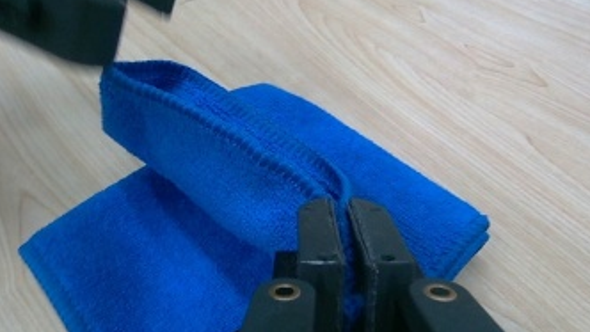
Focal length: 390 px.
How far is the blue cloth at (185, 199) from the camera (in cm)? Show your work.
Real span ≈ 16.2 cm
Endpoints: (20, 250), (374, 143)
Span in pixels = sqrt((374 - 20)^2 + (250 - 143)^2) = 370 px
Depth = focal length * real span / span in pixels = 390 * 16.2 / 370 = 17.1 cm
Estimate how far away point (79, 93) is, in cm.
25.0
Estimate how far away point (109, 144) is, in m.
0.223
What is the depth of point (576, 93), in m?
0.240
